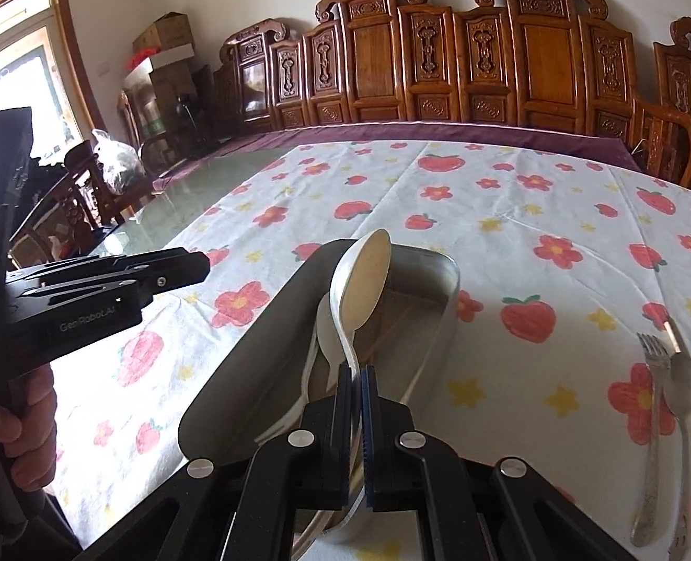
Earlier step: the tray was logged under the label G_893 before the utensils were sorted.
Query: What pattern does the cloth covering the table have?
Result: It is white with red and pink flowers, strawberries and small yellow flowers.
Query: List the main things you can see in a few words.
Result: Metal tray, spoons, fork, flowered tablecloth, carved wooden furniture, cardboard boxes, grippers, a hand
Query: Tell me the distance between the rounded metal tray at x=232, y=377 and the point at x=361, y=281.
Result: 0.117 m.
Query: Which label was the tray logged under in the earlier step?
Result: G_893
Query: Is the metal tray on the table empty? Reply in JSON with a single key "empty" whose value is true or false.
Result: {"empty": false}
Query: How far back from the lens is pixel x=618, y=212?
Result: 0.311 m.
